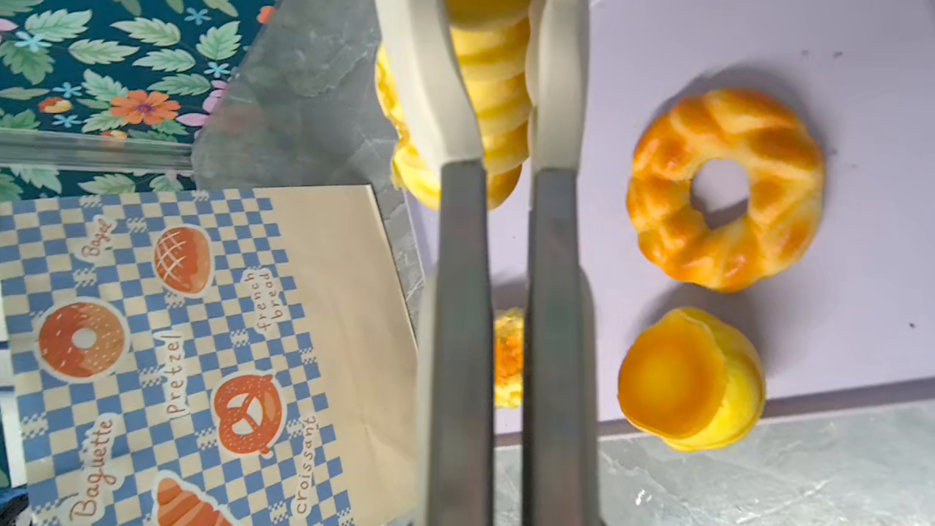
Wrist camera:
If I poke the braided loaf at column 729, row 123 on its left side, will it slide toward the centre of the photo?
no
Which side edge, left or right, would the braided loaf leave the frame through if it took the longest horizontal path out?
left
